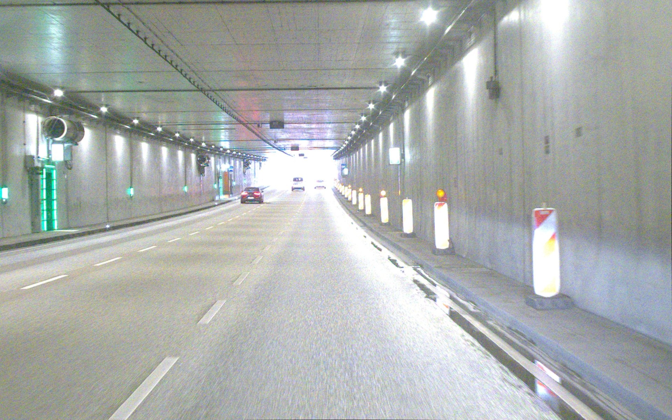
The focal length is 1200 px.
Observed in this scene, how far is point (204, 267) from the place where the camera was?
79.4ft

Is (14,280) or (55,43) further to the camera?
(55,43)

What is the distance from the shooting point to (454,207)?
26977mm

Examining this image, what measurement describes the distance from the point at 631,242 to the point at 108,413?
235 inches

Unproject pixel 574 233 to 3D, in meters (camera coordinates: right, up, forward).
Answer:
(2.97, -0.35, 14.80)

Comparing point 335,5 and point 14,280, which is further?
point 335,5

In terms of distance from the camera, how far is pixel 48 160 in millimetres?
40469

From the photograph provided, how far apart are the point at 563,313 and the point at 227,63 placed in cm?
2105

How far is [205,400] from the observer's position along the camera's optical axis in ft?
29.4

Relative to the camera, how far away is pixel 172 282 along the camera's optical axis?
2002 cm

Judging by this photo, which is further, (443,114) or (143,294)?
(443,114)

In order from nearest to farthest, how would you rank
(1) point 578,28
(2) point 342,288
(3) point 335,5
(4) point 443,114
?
(1) point 578,28 < (2) point 342,288 < (3) point 335,5 < (4) point 443,114

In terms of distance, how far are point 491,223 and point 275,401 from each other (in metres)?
14.0

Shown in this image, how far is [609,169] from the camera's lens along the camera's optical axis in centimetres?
1308

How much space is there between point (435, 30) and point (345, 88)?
15260 mm

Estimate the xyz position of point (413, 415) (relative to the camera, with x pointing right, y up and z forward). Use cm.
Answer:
(56, -147, 849)

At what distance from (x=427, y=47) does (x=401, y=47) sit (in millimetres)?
659

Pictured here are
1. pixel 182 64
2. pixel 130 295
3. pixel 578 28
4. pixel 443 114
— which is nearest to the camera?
pixel 578 28

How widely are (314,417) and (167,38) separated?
20678mm

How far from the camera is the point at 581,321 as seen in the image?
13.5 metres

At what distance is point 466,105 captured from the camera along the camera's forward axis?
87.2 ft

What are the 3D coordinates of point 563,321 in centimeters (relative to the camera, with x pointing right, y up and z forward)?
(261, -131, 1360)

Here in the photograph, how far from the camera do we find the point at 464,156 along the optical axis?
1061 inches
